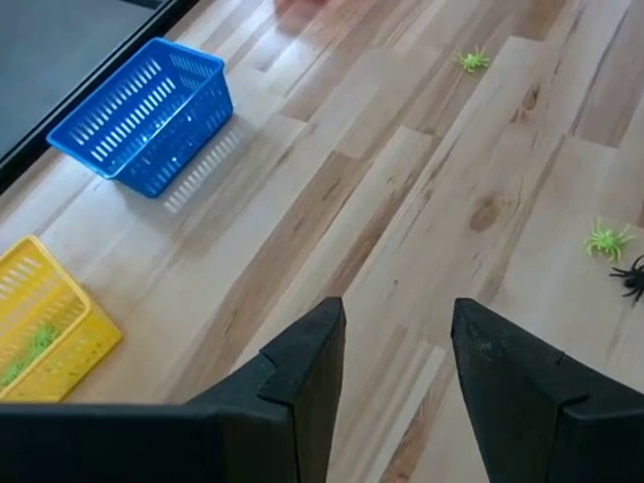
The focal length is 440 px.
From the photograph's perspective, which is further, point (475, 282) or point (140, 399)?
point (140, 399)

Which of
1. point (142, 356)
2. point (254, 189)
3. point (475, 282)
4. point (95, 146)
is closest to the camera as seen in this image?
point (475, 282)

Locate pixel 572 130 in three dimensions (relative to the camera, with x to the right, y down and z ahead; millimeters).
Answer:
(208, -92, 343)

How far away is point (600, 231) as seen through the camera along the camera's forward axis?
0.30m

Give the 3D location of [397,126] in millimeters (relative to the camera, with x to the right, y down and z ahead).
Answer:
(71, -106, 397)

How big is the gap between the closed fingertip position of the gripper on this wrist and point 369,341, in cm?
20.8

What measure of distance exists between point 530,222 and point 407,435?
7.02 inches

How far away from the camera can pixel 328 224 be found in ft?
1.20

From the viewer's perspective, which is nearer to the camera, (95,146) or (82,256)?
(82,256)

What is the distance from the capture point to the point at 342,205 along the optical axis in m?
0.37

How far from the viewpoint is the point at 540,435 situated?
6.2 cm

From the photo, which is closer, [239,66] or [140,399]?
[140,399]

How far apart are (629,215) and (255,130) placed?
0.34 m

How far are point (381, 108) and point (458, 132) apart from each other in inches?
3.16

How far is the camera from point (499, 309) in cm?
29.1

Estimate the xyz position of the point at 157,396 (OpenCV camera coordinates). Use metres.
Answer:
(-0.122, 0.116, 0.336)

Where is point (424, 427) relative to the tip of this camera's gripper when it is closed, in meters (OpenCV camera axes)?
(0.045, 0.099, 0.163)

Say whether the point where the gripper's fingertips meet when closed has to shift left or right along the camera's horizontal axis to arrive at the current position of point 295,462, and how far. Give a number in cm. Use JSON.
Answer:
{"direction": "left", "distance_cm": 2.4}

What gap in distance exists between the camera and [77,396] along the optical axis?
1.166ft

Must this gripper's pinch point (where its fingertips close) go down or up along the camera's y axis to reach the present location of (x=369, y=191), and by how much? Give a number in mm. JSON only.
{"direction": "up", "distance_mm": 63}

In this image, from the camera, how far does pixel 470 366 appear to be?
0.09 m

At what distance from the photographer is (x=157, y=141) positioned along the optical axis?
404 millimetres

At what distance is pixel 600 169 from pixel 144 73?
45.0 cm

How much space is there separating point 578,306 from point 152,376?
31.6cm

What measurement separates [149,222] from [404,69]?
29.0cm

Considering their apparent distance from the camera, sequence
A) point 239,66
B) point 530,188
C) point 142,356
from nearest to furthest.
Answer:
point 530,188 < point 142,356 < point 239,66

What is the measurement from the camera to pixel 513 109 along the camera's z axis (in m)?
0.37
